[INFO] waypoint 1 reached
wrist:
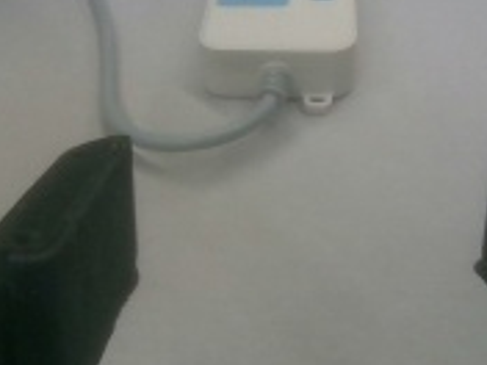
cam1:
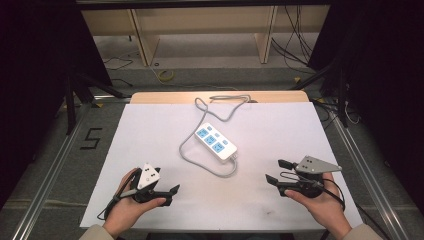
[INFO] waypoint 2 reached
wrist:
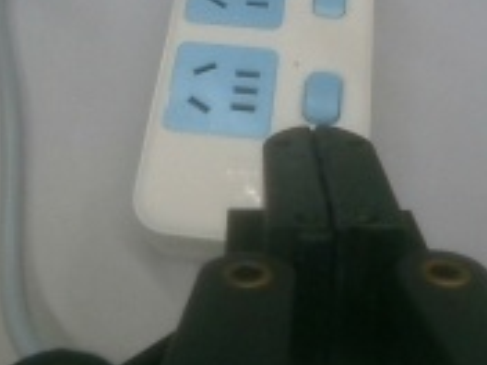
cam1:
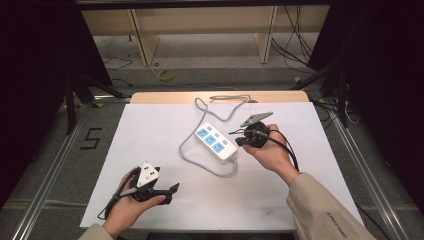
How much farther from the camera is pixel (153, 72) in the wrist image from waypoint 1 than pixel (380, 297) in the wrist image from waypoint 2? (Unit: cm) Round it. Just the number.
21
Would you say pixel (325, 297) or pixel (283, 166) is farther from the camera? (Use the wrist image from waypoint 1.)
pixel (283, 166)
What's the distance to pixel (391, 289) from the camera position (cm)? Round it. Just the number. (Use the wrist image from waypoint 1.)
21
